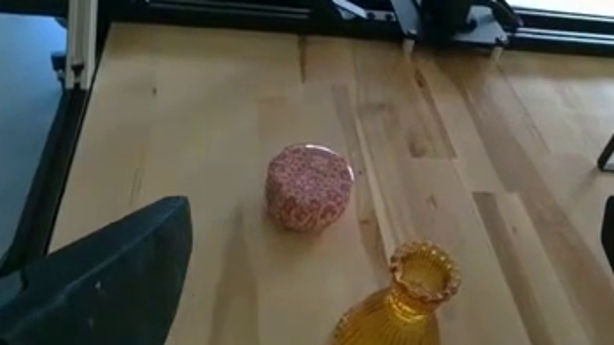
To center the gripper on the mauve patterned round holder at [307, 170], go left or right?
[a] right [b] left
b
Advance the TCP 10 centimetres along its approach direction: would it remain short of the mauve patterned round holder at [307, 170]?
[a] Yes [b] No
a
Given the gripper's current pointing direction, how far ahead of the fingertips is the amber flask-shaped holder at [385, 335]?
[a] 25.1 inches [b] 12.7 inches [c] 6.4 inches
c
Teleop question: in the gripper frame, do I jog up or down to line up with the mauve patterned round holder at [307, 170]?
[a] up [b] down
b
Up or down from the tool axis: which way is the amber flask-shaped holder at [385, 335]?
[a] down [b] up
a
